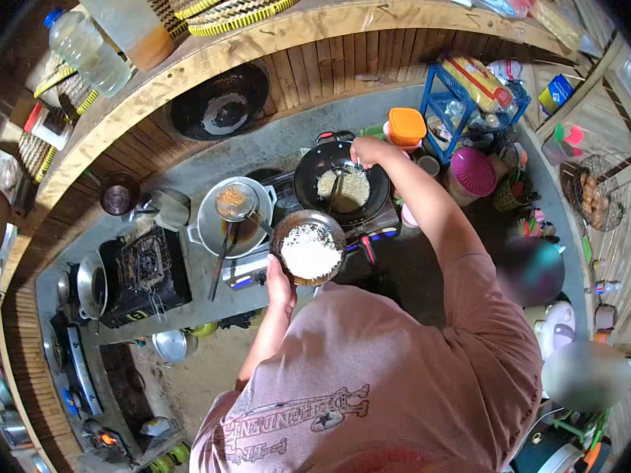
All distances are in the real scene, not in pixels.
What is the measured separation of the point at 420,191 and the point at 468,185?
1.725 feet

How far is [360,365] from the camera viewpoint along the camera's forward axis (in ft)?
0.87

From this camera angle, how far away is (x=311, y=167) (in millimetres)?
824

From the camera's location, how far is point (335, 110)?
0.85 m

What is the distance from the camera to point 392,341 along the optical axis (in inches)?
11.34

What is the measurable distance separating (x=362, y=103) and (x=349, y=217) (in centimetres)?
48.2

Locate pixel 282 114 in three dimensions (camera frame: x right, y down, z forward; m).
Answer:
(-0.118, -0.443, 0.796)

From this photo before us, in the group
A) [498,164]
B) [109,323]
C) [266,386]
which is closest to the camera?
[266,386]

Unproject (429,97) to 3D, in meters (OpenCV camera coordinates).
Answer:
(0.474, -0.589, 0.809)

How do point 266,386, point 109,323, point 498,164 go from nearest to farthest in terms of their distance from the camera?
point 266,386 < point 498,164 < point 109,323

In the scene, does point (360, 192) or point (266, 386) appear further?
point (360, 192)

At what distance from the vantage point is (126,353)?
160.7 centimetres

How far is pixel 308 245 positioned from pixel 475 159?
76.2cm

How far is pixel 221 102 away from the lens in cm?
51.7

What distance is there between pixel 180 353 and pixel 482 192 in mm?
2024

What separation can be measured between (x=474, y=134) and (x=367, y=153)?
70.7 centimetres

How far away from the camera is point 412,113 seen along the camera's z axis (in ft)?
2.81

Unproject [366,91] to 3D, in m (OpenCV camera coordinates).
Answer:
(0.194, -0.555, 0.788)

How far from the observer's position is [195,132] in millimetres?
595

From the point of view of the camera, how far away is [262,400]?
253mm

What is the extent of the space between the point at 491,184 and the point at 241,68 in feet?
3.15

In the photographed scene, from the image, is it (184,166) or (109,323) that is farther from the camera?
(109,323)
